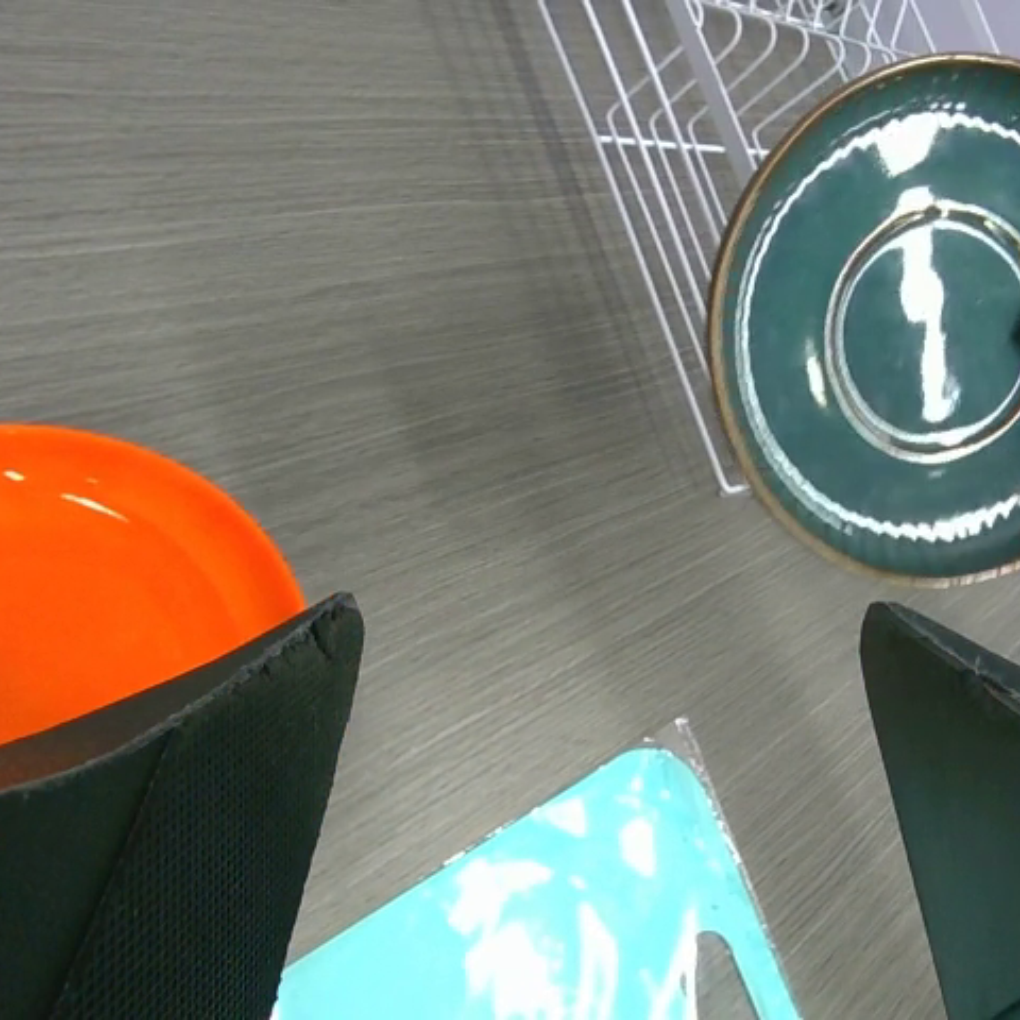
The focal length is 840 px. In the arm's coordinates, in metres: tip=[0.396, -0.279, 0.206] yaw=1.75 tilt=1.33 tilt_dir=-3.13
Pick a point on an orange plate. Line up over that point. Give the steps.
Orange plate: pixel (109, 572)
Where the gripper would land: (318, 738)
Offset right in the picture ~ -0.074 m
Offset up in the picture ~ 0.040 m
Picture right, in the arm's axes = (cos(yaw), sin(yaw)) = (cos(1.75), sin(1.75)) = (-0.178, 0.984)
Picture up, in the arm's axes = (-sin(yaw), cos(yaw)) = (-0.984, -0.178)
Move = offset right * picture right + offset up * picture up = -0.074 * (-0.178, 0.984) + 0.040 * (-0.984, -0.178) = (-0.026, -0.080) m
Target = tip + move = (0.396, -0.279) + (-0.026, -0.080) = (0.370, -0.359) m
Distance to move = sqrt((-0.026)**2 + (-0.080)**2) = 0.084 m
Lined up before the move (within 0.02 m)? 0.084 >= 0.02, so no
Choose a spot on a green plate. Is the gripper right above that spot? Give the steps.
Green plate: pixel (959, 190)
Where the gripper would land: (318, 738)
Offset right in the picture ~ 0.086 m
Offset up in the picture ~ 0.122 m
Picture right, in the arm's axes = (cos(yaw), sin(yaw)) = (cos(1.75), sin(1.75)) = (-0.178, 0.984)
Picture up, in the arm's axes = (-sin(yaw), cos(yaw)) = (-0.984, -0.178)
Move = offset right * picture right + offset up * picture up = 0.086 * (-0.178, 0.984) + 0.122 * (-0.984, -0.178) = (-0.135, 0.063) m
Target = tip + move = (0.396, -0.279) + (-0.135, 0.063) = (0.261, -0.216) m
Distance to move = sqrt((-0.135)**2 + 0.063**2) = 0.149 m
Lined up (within 0.02 m)? 0.149 >= 0.02, so no
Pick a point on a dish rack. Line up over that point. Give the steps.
Dish rack: pixel (712, 73)
Where the gripper would land: (318, 738)
Offset right in the picture ~ 0.087 m
Offset up in the picture ~ 0.261 m
Picture right, in the arm's axes = (cos(yaw), sin(yaw)) = (cos(1.75), sin(1.75)) = (-0.178, 0.984)
Picture up, in the arm's axes = (-sin(yaw), cos(yaw)) = (-0.984, -0.178)
Move = offset right * picture right + offset up * picture up = 0.087 * (-0.178, 0.984) + 0.261 * (-0.984, -0.178) = (-0.272, 0.039) m
Target = tip + move = (0.396, -0.279) + (-0.272, 0.039) = (0.124, -0.240) m
Distance to move = sqrt((-0.272)**2 + 0.039**2) = 0.275 m
Lined up before the move (within 0.02 m)? 0.275 >= 0.02, so no
